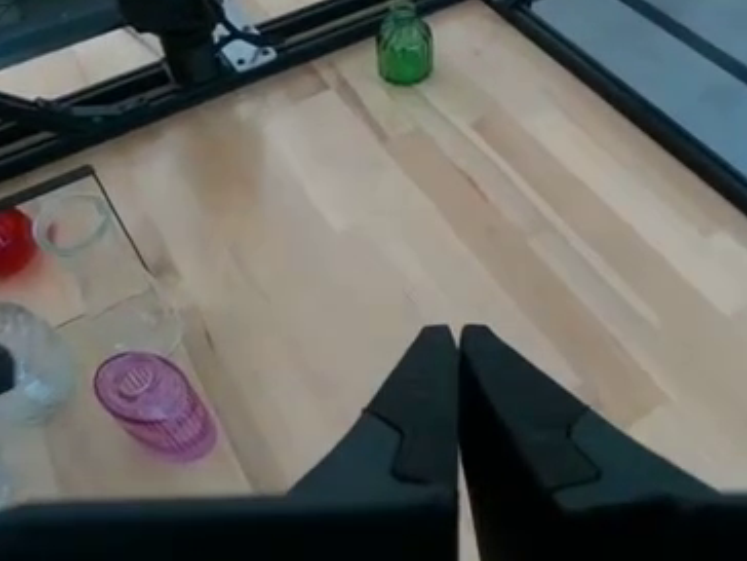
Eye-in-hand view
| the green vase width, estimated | 0.061m |
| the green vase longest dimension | 0.088m |
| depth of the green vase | 0.722m |
